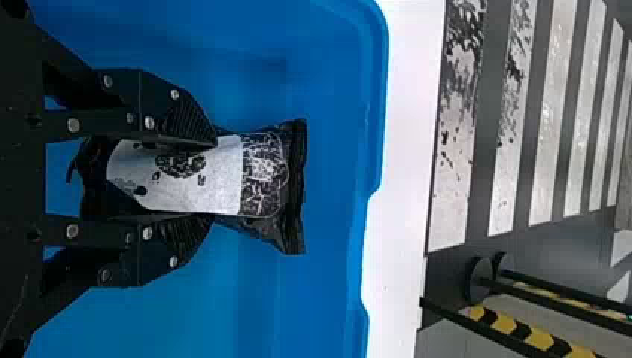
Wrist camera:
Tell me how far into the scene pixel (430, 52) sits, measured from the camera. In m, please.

0.35

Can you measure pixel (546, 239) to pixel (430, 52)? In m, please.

3.39

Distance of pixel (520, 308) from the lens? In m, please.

2.13

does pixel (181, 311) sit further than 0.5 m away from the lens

No.

